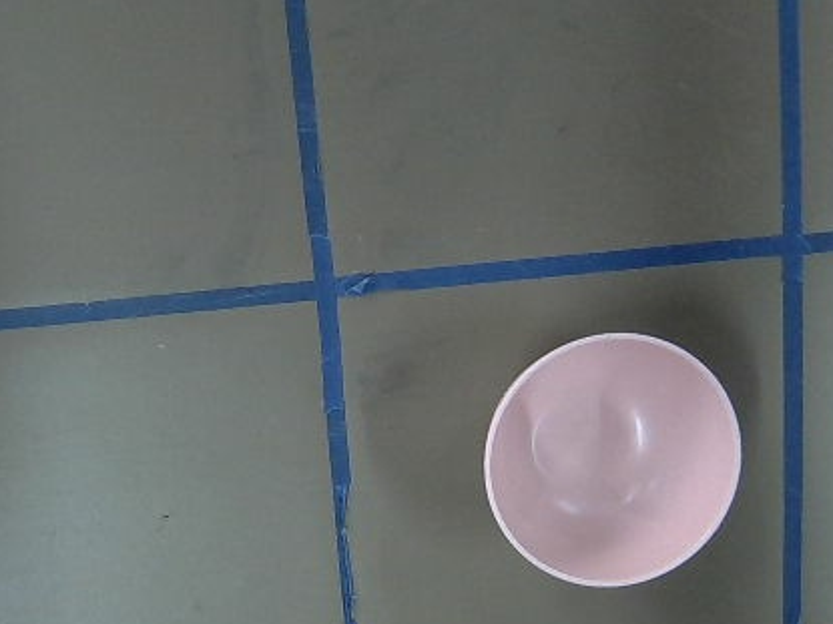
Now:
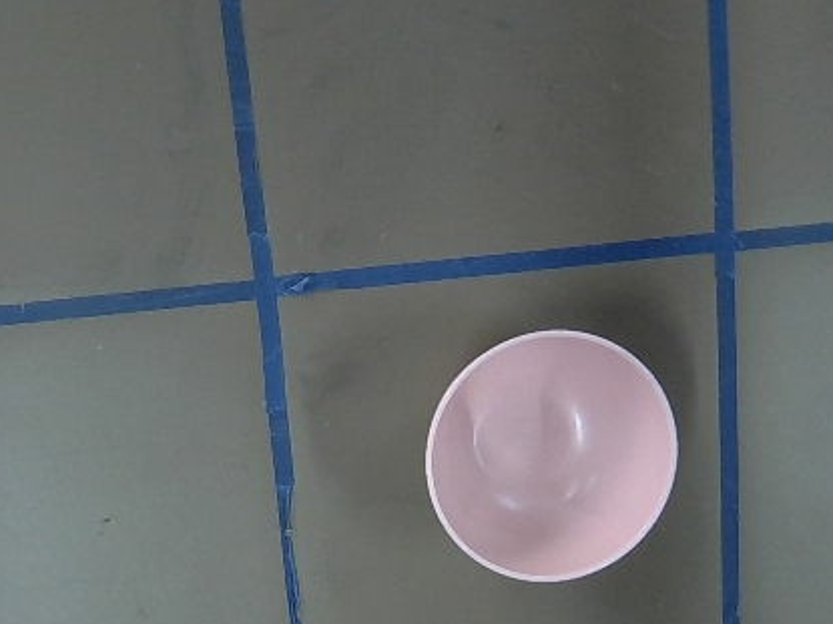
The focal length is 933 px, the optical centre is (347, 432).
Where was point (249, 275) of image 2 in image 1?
[310, 276]
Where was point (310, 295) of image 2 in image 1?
[370, 296]
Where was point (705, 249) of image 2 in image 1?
[772, 252]
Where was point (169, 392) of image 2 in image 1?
[229, 391]
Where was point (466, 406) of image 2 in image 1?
[525, 408]
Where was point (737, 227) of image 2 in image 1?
[806, 230]
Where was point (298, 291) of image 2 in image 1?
[358, 292]
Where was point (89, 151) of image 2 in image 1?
[154, 152]
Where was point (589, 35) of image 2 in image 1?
[656, 34]
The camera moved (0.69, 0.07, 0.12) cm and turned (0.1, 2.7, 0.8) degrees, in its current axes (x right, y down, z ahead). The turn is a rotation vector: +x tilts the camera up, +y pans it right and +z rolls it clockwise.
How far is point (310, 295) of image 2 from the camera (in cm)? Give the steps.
Same point in image 1: (370, 296)
Lens distortion: small
With the camera's turn undone = (370, 296) rotated by (-0.1, -2.7, -0.8) degrees = (324, 298)
Disparity in x = 324 − 310 = 14 px
Pixels from centre = 324 − 347 = -23 px
Depth = (focal length × move right − pixels from centre × move ahead) / disparity = (933 × 0.69 − (-23) × 0.12) / 14 = (643.77 − (-2.76)) / 14 = 646.53 / 14 = 46.2 cm
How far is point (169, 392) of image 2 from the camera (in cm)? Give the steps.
Same point in image 1: (229, 391)
Lens distortion: small
With the camera's turn undone = (229, 391) rotated by (-0.1, -2.7, -0.8) degrees = (183, 394)
Disparity in x = 183 − 169 = 14 px
Pixels from centre = 183 − 347 = -164 px
Depth = (focal length × move right − pixels from centre × move ahead) / disparity = (933 × 0.69 − (-164) × 0.12) / 14 = (643.77 − (-19.68)) / 14 = 663.45 / 14 = 47.4 cm
